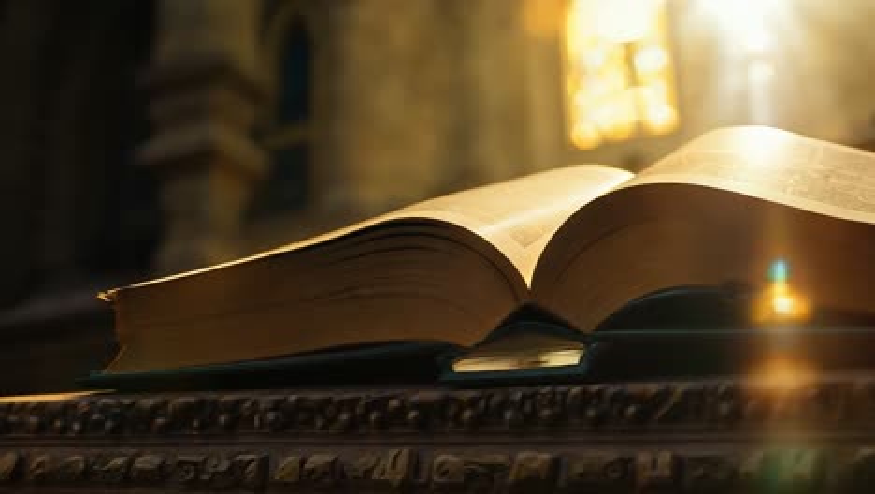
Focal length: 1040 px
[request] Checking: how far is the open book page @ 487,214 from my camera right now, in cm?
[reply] approximately 36.4 cm
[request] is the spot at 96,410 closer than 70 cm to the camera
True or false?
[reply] true
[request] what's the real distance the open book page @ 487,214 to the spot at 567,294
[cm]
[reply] approximately 5.4 cm
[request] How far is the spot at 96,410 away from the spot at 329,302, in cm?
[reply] approximately 8.6 cm
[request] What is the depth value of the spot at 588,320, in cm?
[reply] approximately 31.9 cm
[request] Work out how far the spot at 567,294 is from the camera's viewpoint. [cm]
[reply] approximately 32.3 cm
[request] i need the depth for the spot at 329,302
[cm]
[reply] approximately 35.7 cm
